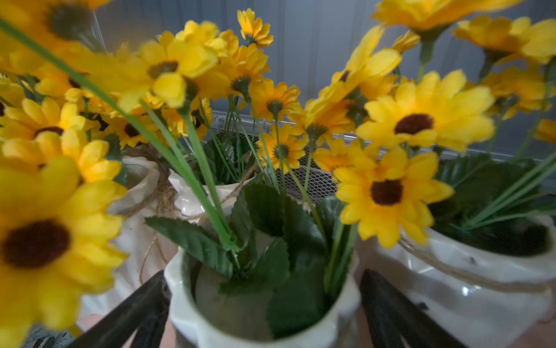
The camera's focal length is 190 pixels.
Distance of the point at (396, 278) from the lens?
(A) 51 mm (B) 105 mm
(B) 105 mm

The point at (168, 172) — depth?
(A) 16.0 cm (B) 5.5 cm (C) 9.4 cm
(A) 16.0 cm

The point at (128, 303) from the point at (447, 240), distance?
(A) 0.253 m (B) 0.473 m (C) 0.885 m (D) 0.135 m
(D) 0.135 m

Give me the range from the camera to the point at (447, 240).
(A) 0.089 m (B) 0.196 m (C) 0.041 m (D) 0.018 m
(A) 0.089 m

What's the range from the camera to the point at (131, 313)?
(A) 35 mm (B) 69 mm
(B) 69 mm

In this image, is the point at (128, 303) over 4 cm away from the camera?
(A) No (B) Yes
(B) Yes

